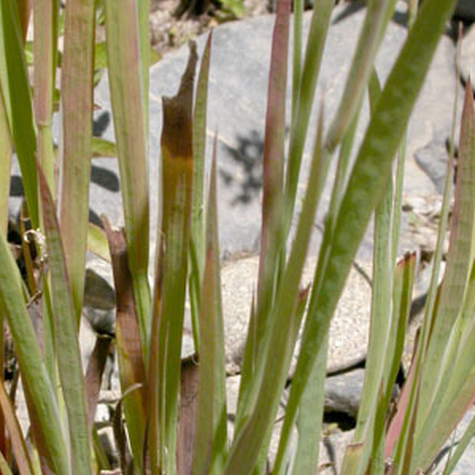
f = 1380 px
Operator: Depth order question: does the white rock located at (340,321) come after point (54,451) going away from the camera?
Robot: Yes.
Operator: Estimate the distance from the camera to point (164,464). (Unit: cm) Roughly is fine.
Robot: Approx. 51 cm.
Operator: Would you say point (131,151) sits under 70 cm away from the camera?
Robot: Yes.
Operator: How far is point (223,8) from where the picture was taken in cm? Roughly is fine.
Robot: Approx. 101 cm.
Operator: What's the distance between the white rock located at (340,321) and point (54,451) in cm? Roughly is fine.
Robot: Approx. 31 cm.
